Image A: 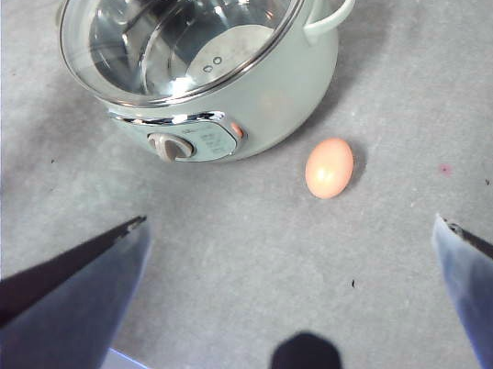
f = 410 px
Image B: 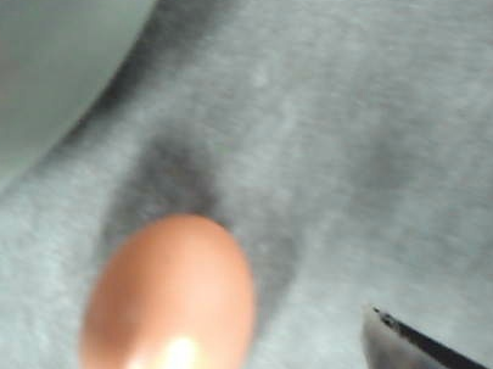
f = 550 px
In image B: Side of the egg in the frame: left.
